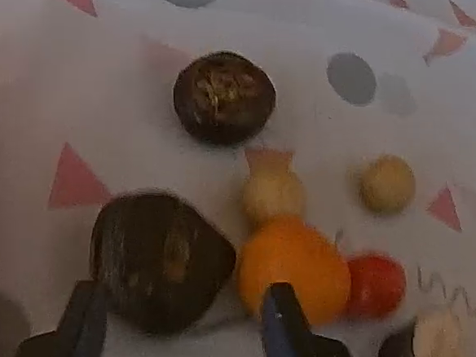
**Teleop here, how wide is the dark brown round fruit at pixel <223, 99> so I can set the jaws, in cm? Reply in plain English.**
The span of the dark brown round fruit at pixel <223, 99> from edge to edge is 4.0 cm.

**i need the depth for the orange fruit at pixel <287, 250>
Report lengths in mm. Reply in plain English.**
Along the camera's viewing axis, the orange fruit at pixel <287, 250> is 160 mm out.

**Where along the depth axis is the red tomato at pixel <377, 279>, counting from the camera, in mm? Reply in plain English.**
The red tomato at pixel <377, 279> has a depth from the camera of 170 mm.

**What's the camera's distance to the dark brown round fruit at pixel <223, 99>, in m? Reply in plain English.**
The dark brown round fruit at pixel <223, 99> is at a depth of 0.198 m.

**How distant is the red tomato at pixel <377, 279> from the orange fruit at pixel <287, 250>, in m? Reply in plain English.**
The distance of the orange fruit at pixel <287, 250> from the red tomato at pixel <377, 279> is about 0.041 m.

